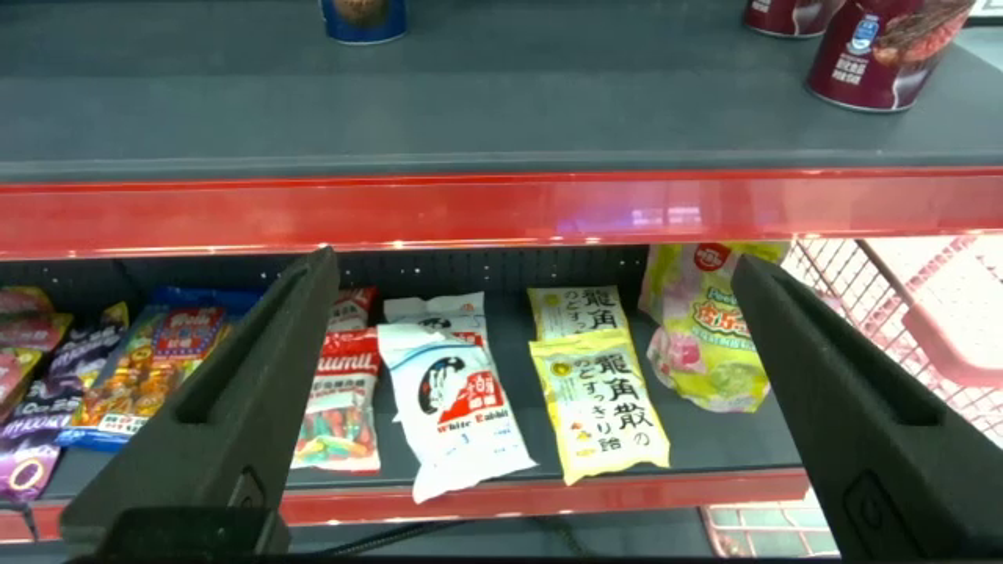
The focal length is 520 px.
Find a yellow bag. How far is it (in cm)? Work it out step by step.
Location: (604, 415)
Edges: (551, 417), (647, 392)
Size in the image = sqrt((647 - 551)**2 + (417 - 392)**2) = 99 px
True size ~ 12.0 cm
Distance = focal length * true size / size in the image = 520 * 12.0 / 99 = 63.0 cm
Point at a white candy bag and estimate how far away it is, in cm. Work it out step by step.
Location: (455, 408)
Edges: (425, 327), (475, 482)
Size in the image = sqrt((475 - 425)**2 + (482 - 327)**2) = 163 px
True size ~ 18.4 cm
Distance = focal length * true size / size in the image = 520 * 18.4 / 163 = 58.7 cm
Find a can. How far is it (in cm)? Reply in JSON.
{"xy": [889, 36], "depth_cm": 29.6}
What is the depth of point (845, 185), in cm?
27.9
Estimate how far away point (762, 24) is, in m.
0.41
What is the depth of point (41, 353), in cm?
67.0
